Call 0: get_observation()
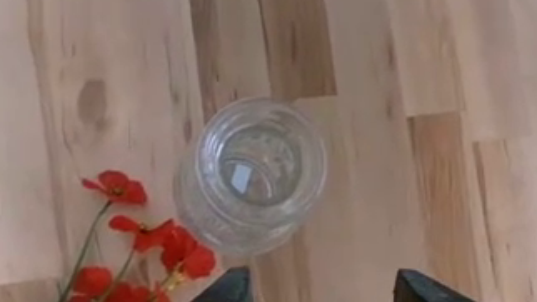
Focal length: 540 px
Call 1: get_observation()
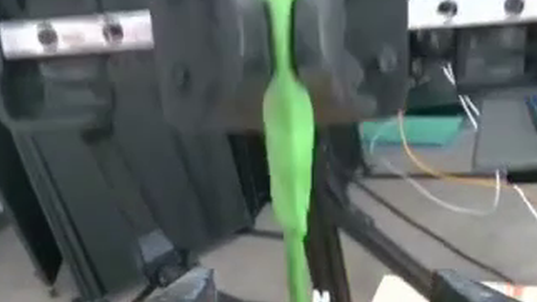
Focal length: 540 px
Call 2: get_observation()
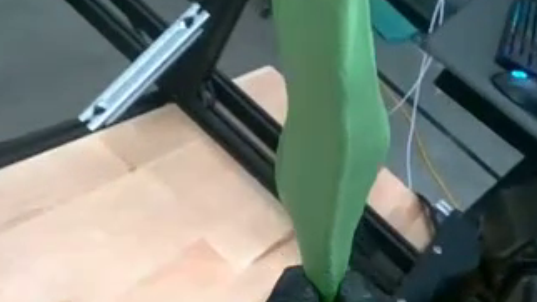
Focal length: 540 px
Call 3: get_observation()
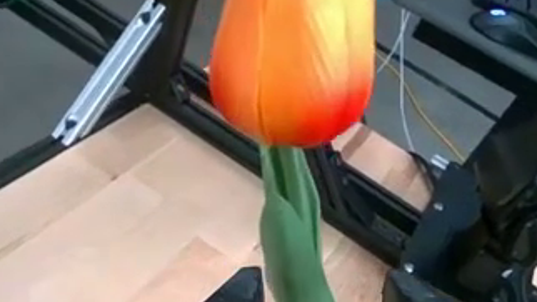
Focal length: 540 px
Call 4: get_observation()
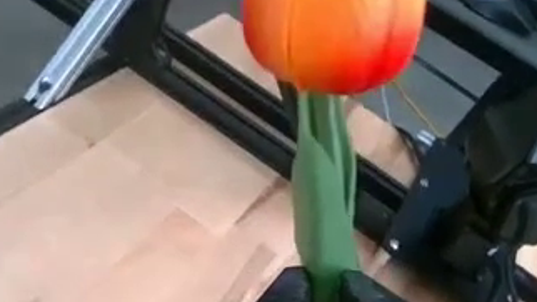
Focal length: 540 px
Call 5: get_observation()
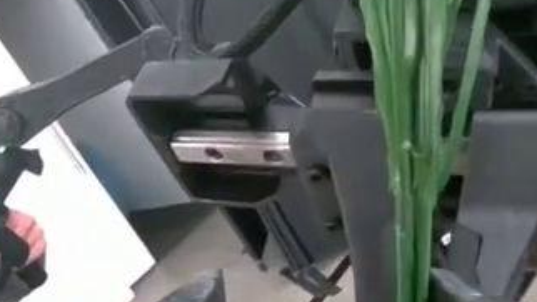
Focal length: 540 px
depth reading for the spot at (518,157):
0.12m
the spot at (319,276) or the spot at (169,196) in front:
the spot at (319,276)
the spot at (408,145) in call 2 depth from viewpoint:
2.47m
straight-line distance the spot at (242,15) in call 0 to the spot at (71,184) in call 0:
0.15m
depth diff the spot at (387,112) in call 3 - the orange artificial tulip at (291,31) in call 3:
2.21m
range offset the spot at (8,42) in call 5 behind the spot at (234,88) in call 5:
3.15m
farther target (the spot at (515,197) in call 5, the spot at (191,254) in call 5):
the spot at (191,254) in call 5
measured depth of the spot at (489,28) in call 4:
0.81m
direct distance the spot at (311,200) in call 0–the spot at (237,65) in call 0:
0.16m
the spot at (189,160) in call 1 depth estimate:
2.61m
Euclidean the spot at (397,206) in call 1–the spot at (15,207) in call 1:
1.91m
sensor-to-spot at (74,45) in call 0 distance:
0.34m
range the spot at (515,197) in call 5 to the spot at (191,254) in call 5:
3.52m
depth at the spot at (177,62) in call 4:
0.56m
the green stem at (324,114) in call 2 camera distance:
0.10m
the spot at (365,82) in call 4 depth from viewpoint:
0.09m
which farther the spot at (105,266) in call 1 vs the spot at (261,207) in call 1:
the spot at (261,207) in call 1
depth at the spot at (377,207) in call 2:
0.61m
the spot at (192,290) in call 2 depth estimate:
0.42m
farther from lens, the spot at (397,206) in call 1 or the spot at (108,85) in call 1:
the spot at (397,206) in call 1
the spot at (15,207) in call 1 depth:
2.57m
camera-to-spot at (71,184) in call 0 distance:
0.32m
